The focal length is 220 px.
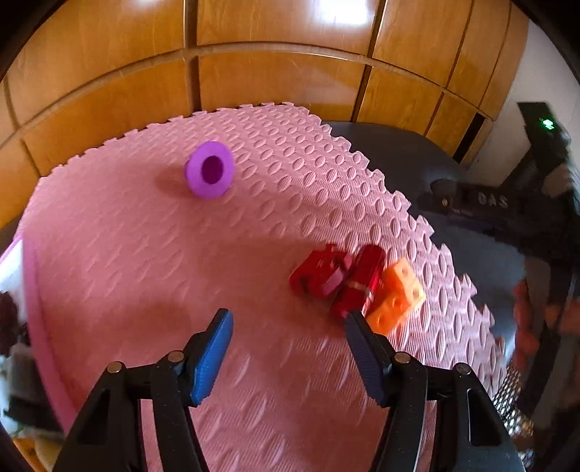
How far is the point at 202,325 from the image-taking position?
0.145 meters

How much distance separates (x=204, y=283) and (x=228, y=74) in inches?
14.84

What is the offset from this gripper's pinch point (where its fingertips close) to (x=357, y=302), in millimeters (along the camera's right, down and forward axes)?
(47, -1, 15)

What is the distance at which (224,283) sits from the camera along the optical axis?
0.544ft

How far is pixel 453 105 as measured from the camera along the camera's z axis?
0.533 m

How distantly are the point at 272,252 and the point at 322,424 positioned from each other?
140mm

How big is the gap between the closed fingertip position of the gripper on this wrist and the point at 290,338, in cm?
3.1

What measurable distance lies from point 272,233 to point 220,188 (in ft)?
0.241

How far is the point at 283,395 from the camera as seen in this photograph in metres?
0.125

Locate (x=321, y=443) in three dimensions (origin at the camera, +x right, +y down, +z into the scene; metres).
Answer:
(0.022, 0.125, 0.107)

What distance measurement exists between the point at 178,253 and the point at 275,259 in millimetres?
84

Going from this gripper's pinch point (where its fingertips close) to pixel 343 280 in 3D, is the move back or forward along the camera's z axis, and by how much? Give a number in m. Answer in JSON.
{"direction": "forward", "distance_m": 0.025}

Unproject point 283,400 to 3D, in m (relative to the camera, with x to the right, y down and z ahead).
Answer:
(-0.003, 0.095, 0.123)

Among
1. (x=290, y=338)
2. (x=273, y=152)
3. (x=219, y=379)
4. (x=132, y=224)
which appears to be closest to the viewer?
(x=219, y=379)

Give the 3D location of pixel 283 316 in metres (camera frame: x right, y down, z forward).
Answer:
(-0.004, 0.045, 0.157)

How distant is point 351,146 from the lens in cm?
32.0

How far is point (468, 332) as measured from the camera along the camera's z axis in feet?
0.522

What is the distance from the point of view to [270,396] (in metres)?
0.124

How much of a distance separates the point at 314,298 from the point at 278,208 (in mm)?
97

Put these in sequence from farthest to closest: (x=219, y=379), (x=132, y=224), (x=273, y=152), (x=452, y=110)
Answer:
(x=452, y=110), (x=273, y=152), (x=132, y=224), (x=219, y=379)

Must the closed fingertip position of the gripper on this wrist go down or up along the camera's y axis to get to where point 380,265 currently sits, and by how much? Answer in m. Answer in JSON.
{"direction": "up", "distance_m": 0.026}

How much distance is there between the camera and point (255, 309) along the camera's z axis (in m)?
0.158

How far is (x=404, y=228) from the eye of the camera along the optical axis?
22.6cm

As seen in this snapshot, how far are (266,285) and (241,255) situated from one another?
0.034 metres

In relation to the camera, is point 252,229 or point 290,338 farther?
point 252,229

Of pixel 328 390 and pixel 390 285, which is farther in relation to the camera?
pixel 390 285

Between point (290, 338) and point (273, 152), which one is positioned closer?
point (290, 338)
